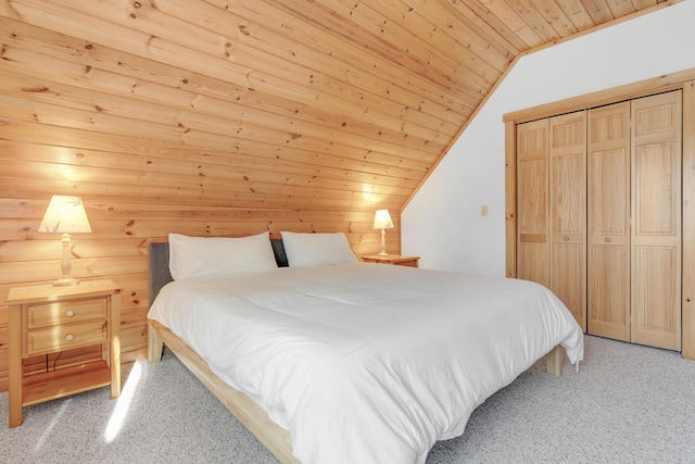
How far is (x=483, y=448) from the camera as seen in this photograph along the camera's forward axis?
4.95ft

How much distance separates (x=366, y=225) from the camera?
416 centimetres

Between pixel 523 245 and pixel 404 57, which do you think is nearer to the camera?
pixel 404 57

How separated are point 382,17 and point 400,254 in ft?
8.92

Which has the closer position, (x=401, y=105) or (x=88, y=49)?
(x=88, y=49)

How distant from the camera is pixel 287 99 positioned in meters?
2.43

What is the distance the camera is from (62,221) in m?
1.95

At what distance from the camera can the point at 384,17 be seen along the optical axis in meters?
2.28

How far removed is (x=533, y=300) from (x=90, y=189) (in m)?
2.70

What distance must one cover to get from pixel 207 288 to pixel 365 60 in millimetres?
1802

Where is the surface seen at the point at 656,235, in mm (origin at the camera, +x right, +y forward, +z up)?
(2269, 2672, -24)

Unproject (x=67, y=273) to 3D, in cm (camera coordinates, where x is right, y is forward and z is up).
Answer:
(-160, 209, -24)

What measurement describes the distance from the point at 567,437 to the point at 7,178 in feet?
10.2

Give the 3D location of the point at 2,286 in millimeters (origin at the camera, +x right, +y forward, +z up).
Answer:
(-1951, 2059, -307)

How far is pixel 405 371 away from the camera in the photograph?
1.15m

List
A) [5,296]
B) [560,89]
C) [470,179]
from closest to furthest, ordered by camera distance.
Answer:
[5,296] → [560,89] → [470,179]

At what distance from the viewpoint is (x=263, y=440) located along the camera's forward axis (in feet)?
4.25

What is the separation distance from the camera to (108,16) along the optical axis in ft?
5.36

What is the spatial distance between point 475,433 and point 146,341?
2241mm

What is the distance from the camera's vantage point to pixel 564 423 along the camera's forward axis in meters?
1.69

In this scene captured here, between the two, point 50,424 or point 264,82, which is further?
point 264,82

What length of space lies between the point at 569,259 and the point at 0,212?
3995 millimetres

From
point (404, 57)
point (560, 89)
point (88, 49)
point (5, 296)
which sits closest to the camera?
point (88, 49)
